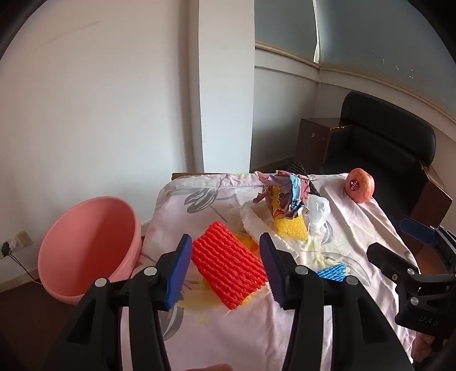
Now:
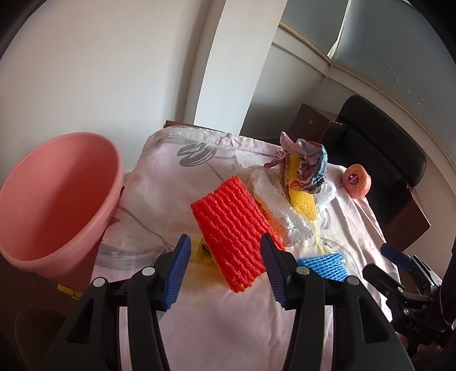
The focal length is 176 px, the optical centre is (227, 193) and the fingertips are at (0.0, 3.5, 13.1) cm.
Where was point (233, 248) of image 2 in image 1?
[220, 275]
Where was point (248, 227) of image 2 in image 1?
[231, 258]
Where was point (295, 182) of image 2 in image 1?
[278, 211]
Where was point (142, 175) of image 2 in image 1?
[156, 227]
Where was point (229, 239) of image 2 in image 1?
[215, 270]
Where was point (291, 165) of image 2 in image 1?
[274, 196]
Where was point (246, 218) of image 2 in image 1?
[228, 252]
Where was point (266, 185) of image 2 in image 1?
[253, 219]
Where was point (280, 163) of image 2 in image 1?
[266, 196]
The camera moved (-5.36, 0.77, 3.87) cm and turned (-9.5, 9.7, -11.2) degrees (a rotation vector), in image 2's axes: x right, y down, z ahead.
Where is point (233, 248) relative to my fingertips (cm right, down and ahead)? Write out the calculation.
Match in image 1: (220, 275)
Lens distortion: small
Corrected for the turn = (220, 275) rotated by (9.5, -9.7, 11.2) degrees = (178, 238)
Parallax in x = 178 - 233 = -55 px
Pixels from centre = 178 - 227 = -49 px
Depth = (focal length × move right - pixels from centre × move ahead) / parallax = (176 × (-5.36) - (-49) × 3.87) / (-55) = (-943.36 - (-189.63)) / (-55) = -753.73 / (-55) = 13.7 cm
Right of the camera ≈ 0.6 cm
Down from the camera ≈ 4.4 cm
Offset = (right, down, depth) - fingertips = (0.6, 4.4, 13.7) - (0.0, 3.5, 13.1) = (0.6, 0.9, 0.6) cm
If I closed now, would that point be between the fingertips? maybe
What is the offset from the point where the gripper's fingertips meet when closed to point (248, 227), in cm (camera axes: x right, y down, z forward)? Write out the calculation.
Match in image 1: (231, 258)
Lens distortion: small
Corrected for the turn = (231, 258) rotated by (9.5, -9.7, 11.2) degrees = (192, 224)
Parallax in x = 192 - 248 = -56 px
Pixels from centre = 192 - 227 = -35 px
Depth = (focal length × move right - pixels from centre × move ahead) / parallax = (176 × (-5.36) - (-35) × 3.87) / (-56) = (-943.36 - (-135.45)) / (-56) = -807.91 / (-56) = 14.4 cm
Right of the camera = (x - centre x) × depth / focal length = (248 - 227) × 14.4 / 176 = 1.7 cm
Down from the camera = (y - centre y) × depth / focal length = (227 - 193) × 14.4 / 176 = 2.8 cm
Offset = (right, down, depth) - fingertips = (1.7, 2.8, 14.4) - (0.0, 3.5, 13.1) = (1.7, -0.7, 1.3) cm
If I closed now, would that point be between the fingertips? maybe
